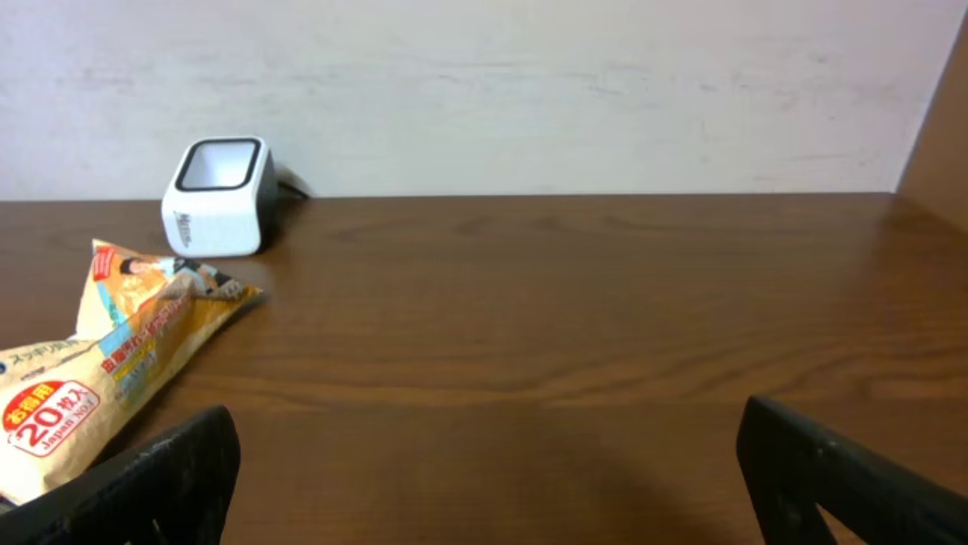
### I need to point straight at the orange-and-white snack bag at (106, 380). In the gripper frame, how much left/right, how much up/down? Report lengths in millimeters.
Left: 211mm, then down: 99mm

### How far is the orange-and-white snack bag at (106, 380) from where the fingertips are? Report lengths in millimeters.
Roughly 277mm

